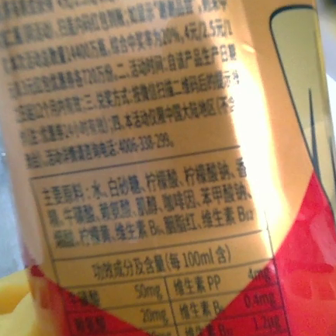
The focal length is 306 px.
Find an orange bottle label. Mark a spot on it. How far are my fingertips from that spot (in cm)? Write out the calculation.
Where the fingertips would meet: pixel (215, 269), depth ≈ 9.4 cm
Orange bottle label: pixel (155, 164), depth ≈ 4.8 cm
Ahead = object depth − fingertip depth = 4.8 − 9.4 = -4.6 cm
Right of the fingertips ≈ -1.0 cm
Down from the fingertips ≈ -3.4 cm
Distance = √(ahead² + right² + down²) = √((-4.6)² + (-1.0)² + (-3.4)²) = 5.8 cm
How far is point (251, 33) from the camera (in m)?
0.048
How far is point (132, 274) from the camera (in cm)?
4.9
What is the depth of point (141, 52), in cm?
4.7
